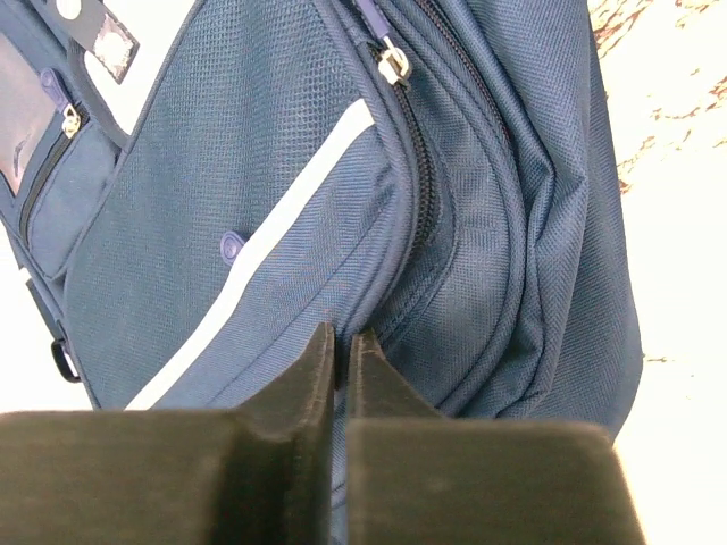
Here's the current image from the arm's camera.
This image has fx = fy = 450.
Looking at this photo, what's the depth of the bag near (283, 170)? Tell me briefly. That's 0.143 metres.
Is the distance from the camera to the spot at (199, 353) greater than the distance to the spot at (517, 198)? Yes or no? yes
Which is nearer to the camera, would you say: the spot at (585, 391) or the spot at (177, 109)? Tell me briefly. The spot at (585, 391), it seems.
